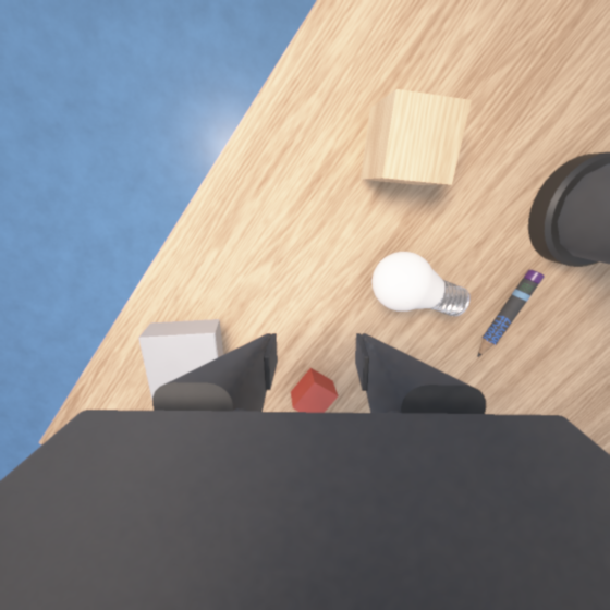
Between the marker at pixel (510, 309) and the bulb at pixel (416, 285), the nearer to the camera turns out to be the bulb.
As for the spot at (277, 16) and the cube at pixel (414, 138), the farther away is the spot at (277, 16).
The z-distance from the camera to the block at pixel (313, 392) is 27.3 cm.
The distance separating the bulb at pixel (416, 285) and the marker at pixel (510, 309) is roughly 12.2 cm.
